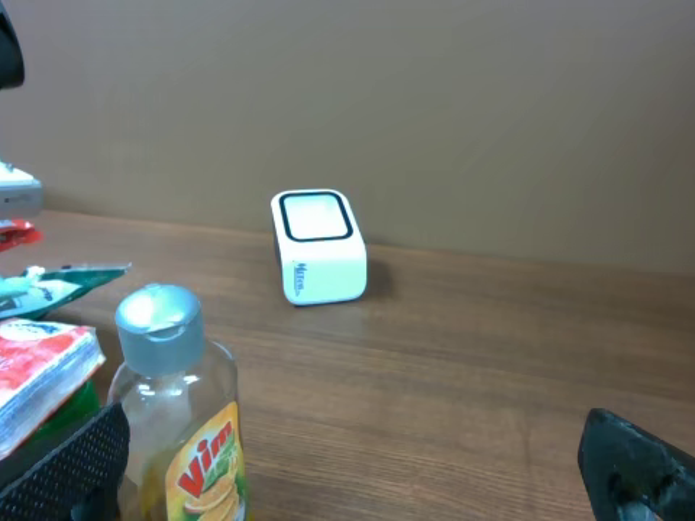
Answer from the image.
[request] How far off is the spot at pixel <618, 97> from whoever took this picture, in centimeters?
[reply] 50.9 centimeters
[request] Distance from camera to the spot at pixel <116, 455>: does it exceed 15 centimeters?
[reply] No
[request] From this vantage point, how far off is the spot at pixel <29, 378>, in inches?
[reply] 8.7 inches
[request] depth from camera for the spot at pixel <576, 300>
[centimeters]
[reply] 52.1 centimeters
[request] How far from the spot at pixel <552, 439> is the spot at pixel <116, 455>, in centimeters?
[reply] 32.9 centimeters
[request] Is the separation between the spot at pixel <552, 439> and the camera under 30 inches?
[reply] Yes
